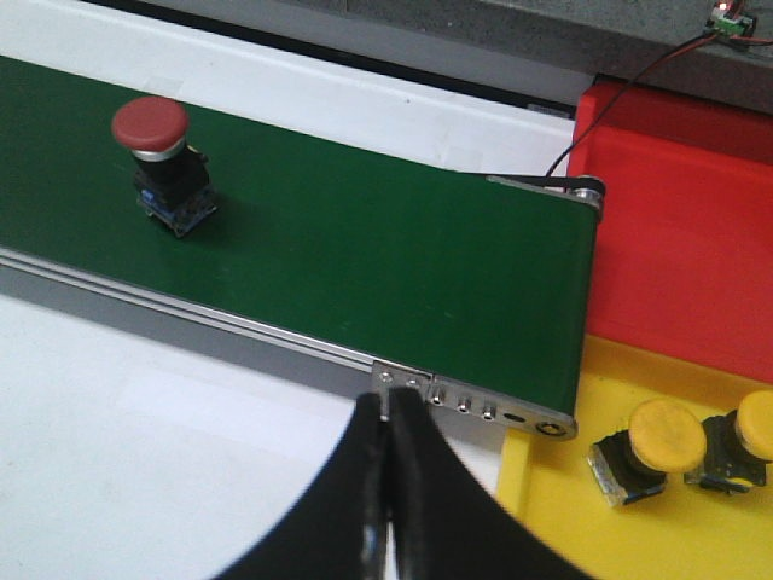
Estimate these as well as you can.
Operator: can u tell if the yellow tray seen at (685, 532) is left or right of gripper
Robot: From what I can see, right.
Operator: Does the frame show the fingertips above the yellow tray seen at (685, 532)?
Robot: Yes.
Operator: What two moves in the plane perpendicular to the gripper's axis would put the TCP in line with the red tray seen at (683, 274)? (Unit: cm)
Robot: Aligning the claw with the red tray seen at (683, 274) in the tool frame takes 21.9 centimetres right and 8.5 centimetres down.
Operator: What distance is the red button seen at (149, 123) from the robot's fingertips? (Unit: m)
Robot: 0.253 metres.
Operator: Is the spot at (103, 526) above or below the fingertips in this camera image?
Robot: The spot at (103, 526) appears below the fingertips in the camera image.
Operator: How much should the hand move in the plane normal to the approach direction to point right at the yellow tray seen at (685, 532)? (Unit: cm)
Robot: The in-plane displacement from the gripper axis to the yellow tray seen at (685, 532) amounts to 17.1 centimetres right and 19.0 centimetres down.
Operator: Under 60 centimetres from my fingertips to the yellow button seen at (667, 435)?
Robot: yes
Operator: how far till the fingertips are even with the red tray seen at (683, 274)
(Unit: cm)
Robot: 32.3 centimetres more.
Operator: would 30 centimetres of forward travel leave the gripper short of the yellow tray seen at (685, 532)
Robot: no
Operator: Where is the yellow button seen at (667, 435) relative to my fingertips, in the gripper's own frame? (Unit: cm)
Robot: It's 14.0 centimetres right, 11.1 centimetres down and 15.9 centimetres forward in the gripper's frame.
